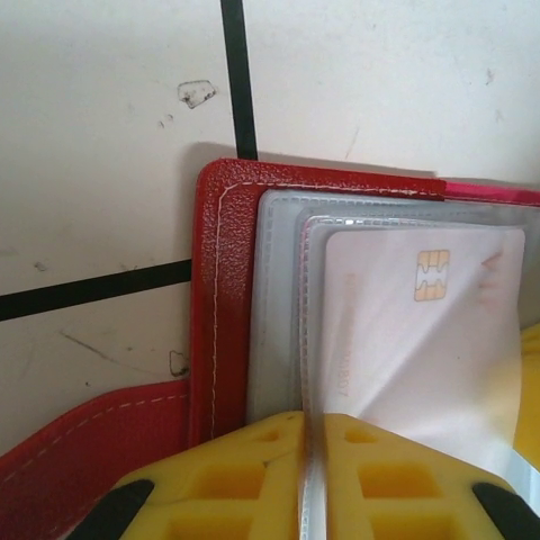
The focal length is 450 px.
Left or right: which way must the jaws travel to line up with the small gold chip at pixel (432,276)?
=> right
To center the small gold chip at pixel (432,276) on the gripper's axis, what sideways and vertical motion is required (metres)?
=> right: 0.03, up: 0.03
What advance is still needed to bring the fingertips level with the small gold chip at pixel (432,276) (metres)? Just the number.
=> 0.02
